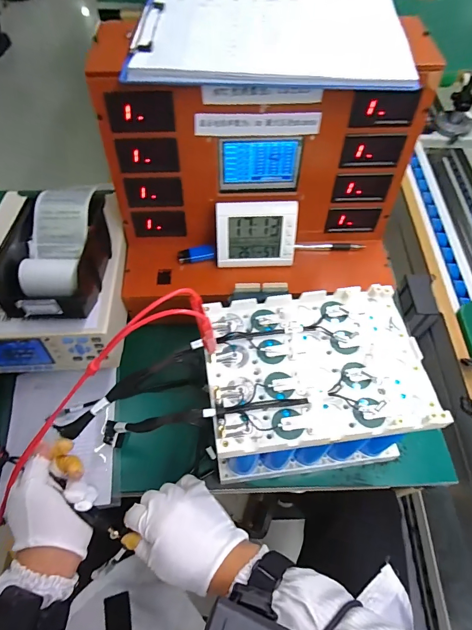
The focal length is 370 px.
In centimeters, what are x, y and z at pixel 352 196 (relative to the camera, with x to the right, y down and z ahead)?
(16.7, -16.7, 55.7)

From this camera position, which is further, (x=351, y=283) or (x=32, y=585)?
(x=351, y=283)

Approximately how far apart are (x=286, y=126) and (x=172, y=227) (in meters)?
0.212

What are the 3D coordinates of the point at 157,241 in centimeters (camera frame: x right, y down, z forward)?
(-12.4, -11.3, 58.9)

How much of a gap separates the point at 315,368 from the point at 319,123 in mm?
302

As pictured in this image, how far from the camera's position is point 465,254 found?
47.60 inches

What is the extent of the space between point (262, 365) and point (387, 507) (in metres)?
0.335

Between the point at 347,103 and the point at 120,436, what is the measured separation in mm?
505

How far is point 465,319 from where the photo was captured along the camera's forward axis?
1.936 feet

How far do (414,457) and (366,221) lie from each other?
35.0cm

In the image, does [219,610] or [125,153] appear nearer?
[219,610]

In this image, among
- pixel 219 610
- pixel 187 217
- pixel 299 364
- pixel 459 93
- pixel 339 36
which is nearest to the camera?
pixel 219 610

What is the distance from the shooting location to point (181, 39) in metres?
0.452

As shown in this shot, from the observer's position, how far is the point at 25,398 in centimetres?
53.6

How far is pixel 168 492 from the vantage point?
1.274 feet

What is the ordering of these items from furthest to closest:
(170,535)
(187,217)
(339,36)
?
1. (187,217)
2. (339,36)
3. (170,535)

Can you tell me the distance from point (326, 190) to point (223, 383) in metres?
0.320

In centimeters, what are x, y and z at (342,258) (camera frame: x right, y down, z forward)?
(16.8, -8.7, 60.0)

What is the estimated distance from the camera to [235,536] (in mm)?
354

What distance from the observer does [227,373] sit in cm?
40.5

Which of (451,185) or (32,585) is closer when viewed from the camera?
(32,585)

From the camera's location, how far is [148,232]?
585 millimetres

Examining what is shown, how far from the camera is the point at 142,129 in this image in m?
0.483
